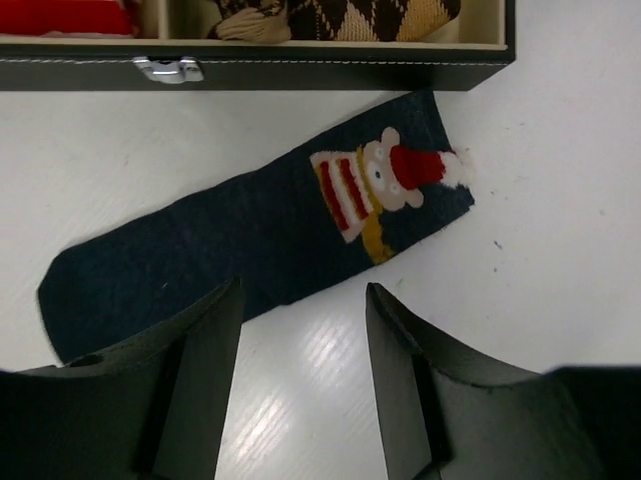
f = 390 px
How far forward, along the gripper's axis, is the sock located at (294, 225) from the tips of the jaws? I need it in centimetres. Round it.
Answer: 7
